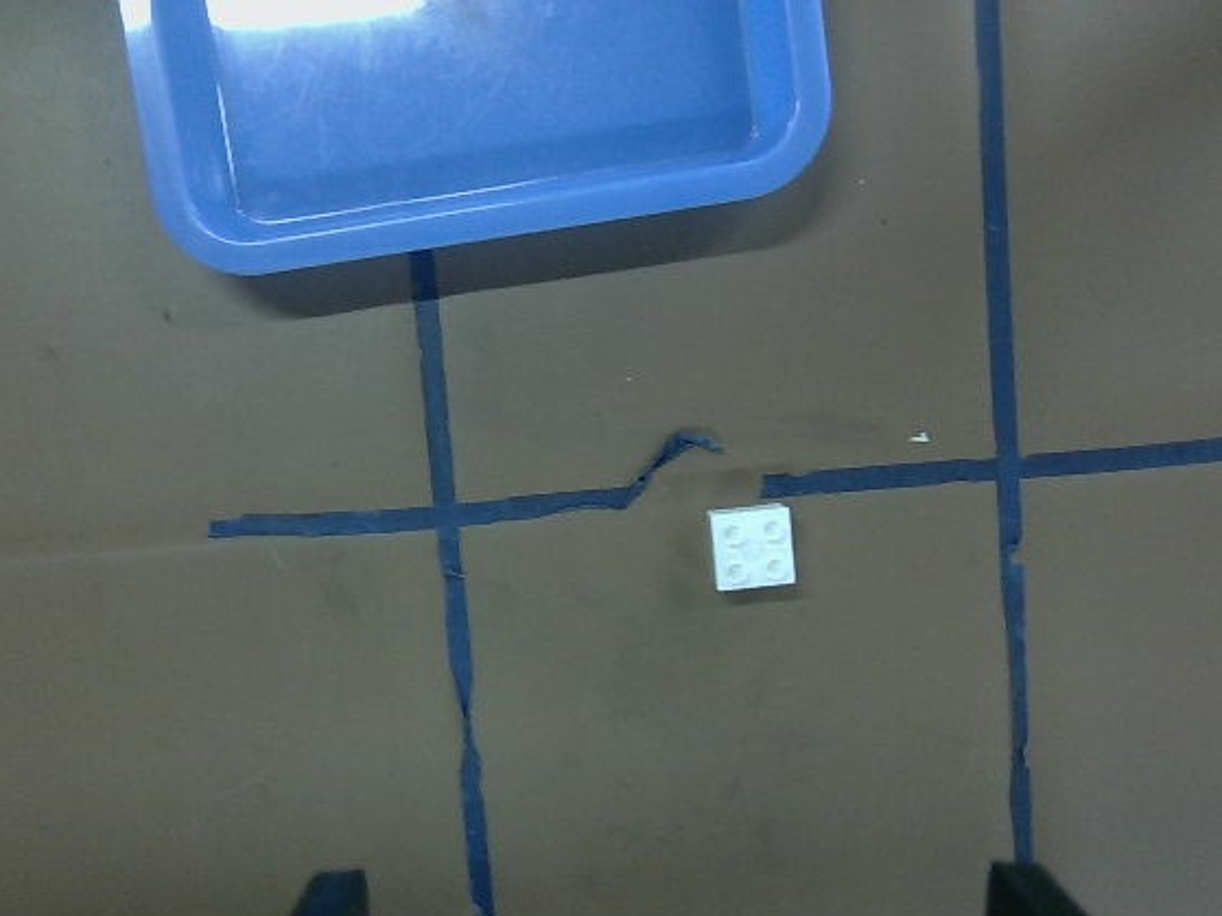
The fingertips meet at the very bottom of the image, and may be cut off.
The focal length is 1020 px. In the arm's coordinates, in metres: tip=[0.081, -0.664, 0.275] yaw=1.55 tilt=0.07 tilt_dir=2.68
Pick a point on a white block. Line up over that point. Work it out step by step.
White block: at (750, 536)
Spot straight below the gripper: (609, 627)
Gap right in the image ≈ 0.058 m
Gap up in the image ≈ 0.039 m
Image right, in the arm's axes = (cos(yaw), sin(yaw)) = (cos(1.55), sin(1.55)) = (0.021, 1.000)
Image up, in the arm's axes = (-sin(yaw), cos(yaw)) = (-1.000, 0.021)
Move = gap right × image right + gap up × image up = 0.058 × (0.021, 1.000) + 0.039 × (-1.000, 0.021) = (-0.038, 0.059) m
Target = tip + move = (0.081, -0.664) + (-0.038, 0.059) = (0.043, -0.605) m
Distance to move = √((-0.038)² + 0.059²) = 0.070 m
Already lined up (within 0.02 m)? 0.070 ≥ 0.02, so no
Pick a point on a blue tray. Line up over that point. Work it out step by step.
Blue tray: at (318, 132)
Spot straight below the gripper: (609, 627)
Gap right in the image ≈ -0.115 m
Gap up in the image ≈ 0.211 m
Image right, in the arm's axes = (cos(yaw), sin(yaw)) = (cos(1.55), sin(1.55)) = (0.021, 1.000)
Image up, in the arm's axes = (-sin(yaw), cos(yaw)) = (-1.000, 0.021)
Move = gap right × image right + gap up × image up = -0.115 × (0.021, 1.000) + 0.211 × (-1.000, 0.021) = (-0.213, -0.111) m
Target = tip + move = (0.081, -0.664) + (-0.213, -0.111) = (-0.132, -0.775) m
Distance to move = √((-0.213)² + (-0.111)²) = 0.240 m
Already lined up (within 0.02 m)? 0.240 ≥ 0.02, so no
